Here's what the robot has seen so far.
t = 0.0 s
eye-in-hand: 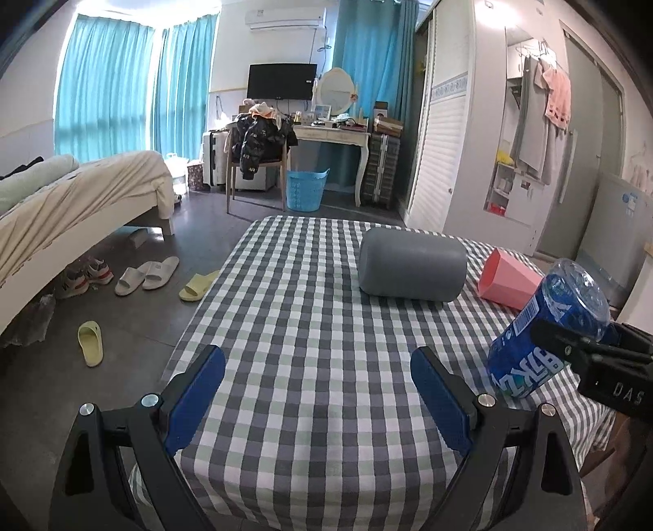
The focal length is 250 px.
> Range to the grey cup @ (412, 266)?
Approximately 21.8cm.
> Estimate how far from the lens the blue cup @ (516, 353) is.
14.1cm or so.
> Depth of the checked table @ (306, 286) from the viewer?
The checked table @ (306, 286) sits about 25.8cm away.
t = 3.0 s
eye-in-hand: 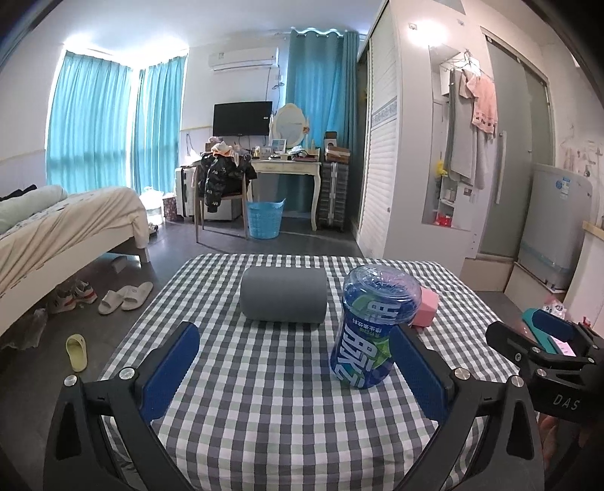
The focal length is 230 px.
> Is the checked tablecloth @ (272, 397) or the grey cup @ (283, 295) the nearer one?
The checked tablecloth is nearer the lens.
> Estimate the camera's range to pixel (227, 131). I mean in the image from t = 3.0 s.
Maybe 242.5cm.
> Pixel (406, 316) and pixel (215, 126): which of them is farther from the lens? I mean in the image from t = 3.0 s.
Pixel (215, 126) is more distant.
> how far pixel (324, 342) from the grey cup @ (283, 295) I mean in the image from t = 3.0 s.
About 7.5cm.
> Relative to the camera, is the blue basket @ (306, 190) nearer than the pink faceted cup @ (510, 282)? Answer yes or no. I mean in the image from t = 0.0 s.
No
